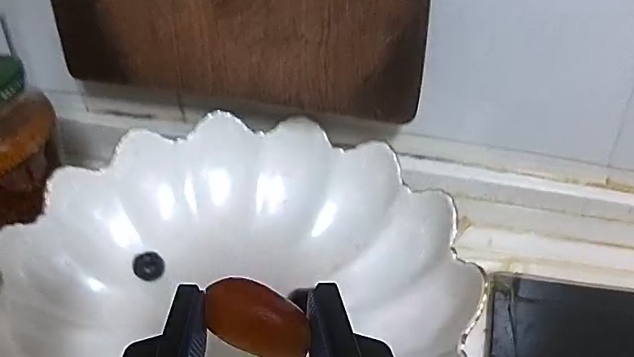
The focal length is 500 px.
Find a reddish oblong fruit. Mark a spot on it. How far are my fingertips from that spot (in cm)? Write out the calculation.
Where the fingertips would meet: pixel (260, 301), depth ≈ 12.9 cm
Reddish oblong fruit: pixel (258, 320), depth ≈ 11.3 cm
Ahead = object depth - fingertip depth = 11.3 - 12.9 = -1.6 cm
Right of the fingertips ≈ -0.1 cm
Down from the fingertips ≈ 0.0 cm
Straight-line distance = √(ahead² + right² + down²) = √((-1.6)² + (-0.1)² + 0.0²) = 1.6 cm
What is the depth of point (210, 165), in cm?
36.2
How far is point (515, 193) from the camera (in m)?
0.33
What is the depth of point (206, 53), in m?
0.32
